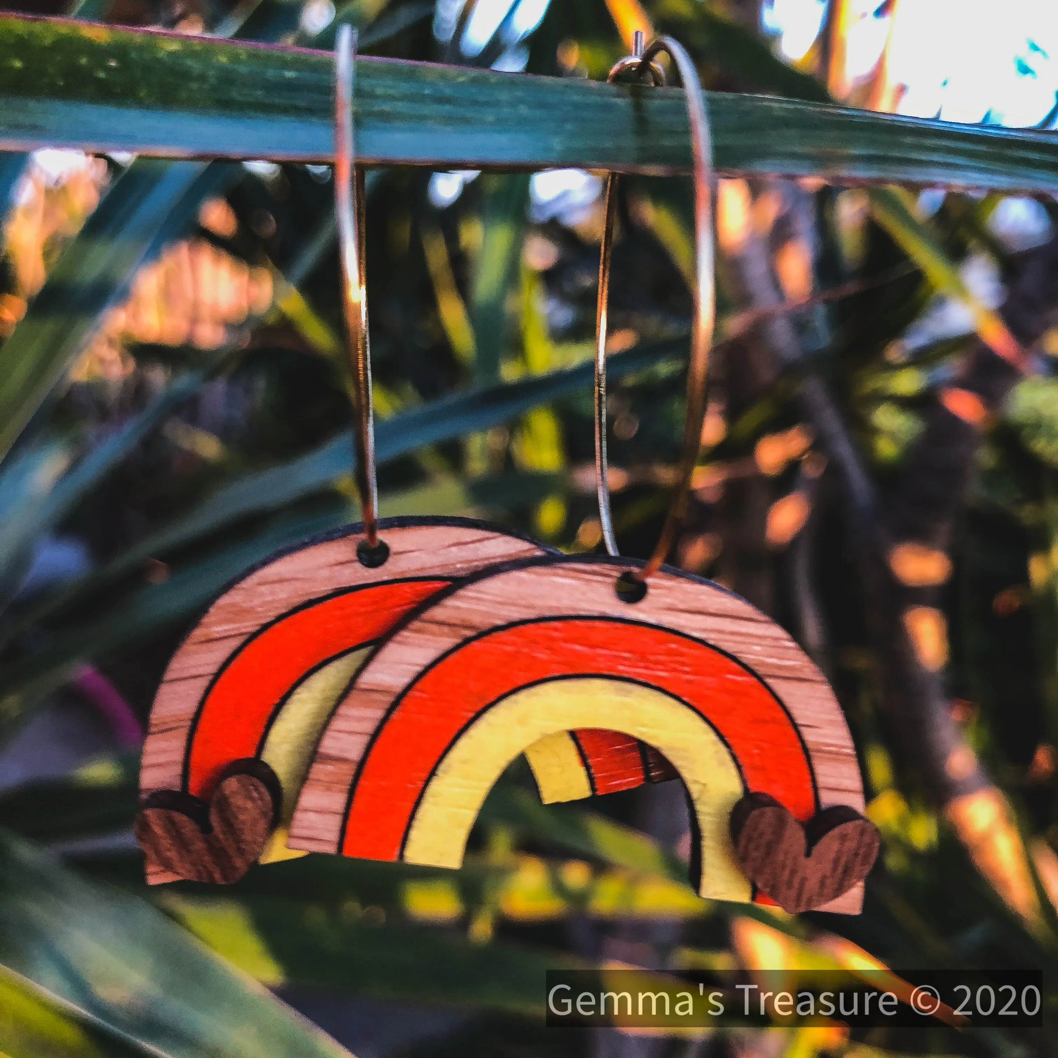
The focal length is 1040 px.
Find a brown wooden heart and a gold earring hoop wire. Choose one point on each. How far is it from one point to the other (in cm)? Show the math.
Brown wooden heart: pixel (802, 851), depth ≈ 6.3 cm
Gold earring hoop wire: pixel (700, 303), depth ≈ 5.3 cm
Offset across the image ≈ 3.2 cm
Depth offset = 6.3 − 5.3 = 1.0 cm
Distance = √(offset across the image² + depth offset²) = √(3.2² + 1.0²) = 3.4 cm
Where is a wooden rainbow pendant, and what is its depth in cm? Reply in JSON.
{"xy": [605, 684], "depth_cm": 6.2}
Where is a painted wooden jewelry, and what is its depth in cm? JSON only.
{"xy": [313, 641], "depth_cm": 6.2}
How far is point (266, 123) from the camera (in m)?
0.05
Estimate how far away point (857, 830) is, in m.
0.06
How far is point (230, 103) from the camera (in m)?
0.05
